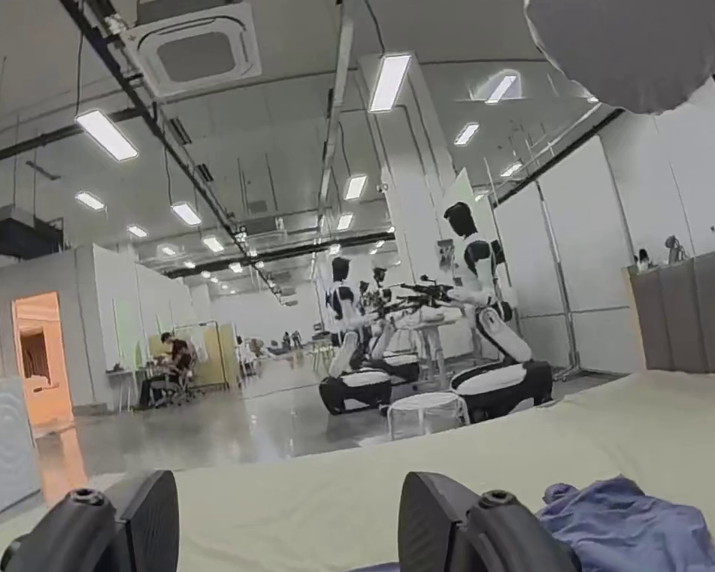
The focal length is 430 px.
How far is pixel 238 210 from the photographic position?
9105 millimetres

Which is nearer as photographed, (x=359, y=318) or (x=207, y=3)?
(x=207, y=3)

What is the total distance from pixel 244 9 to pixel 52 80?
425.9 cm

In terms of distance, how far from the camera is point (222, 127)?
7.770 metres

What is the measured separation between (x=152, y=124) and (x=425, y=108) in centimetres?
449.3

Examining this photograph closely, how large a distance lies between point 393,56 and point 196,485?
435.3 centimetres

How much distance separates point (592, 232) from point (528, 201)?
3.240ft

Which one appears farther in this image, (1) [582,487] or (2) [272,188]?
(2) [272,188]

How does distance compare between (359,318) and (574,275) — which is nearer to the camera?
(574,275)

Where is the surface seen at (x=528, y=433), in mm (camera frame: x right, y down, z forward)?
(472, 389, 1062)

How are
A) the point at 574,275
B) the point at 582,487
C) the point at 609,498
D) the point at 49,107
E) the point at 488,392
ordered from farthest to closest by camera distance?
the point at 49,107
the point at 574,275
the point at 488,392
the point at 582,487
the point at 609,498

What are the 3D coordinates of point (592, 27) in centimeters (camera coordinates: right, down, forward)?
(91.9, -95.0, 127.6)

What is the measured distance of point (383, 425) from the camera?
3.522 m

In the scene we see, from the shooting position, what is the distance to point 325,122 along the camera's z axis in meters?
8.221

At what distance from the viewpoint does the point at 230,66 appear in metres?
3.392

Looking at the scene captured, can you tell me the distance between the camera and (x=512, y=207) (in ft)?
14.060

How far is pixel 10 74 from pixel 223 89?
11.784 ft

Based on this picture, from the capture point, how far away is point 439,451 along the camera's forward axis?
1077 millimetres

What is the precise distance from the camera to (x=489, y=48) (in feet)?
23.267

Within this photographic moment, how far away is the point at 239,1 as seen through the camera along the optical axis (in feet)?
9.117

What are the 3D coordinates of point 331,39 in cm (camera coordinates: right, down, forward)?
(-29.5, -389.2, 604.4)

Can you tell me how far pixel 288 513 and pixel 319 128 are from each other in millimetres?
8529

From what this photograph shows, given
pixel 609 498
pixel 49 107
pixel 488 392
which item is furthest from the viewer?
pixel 49 107
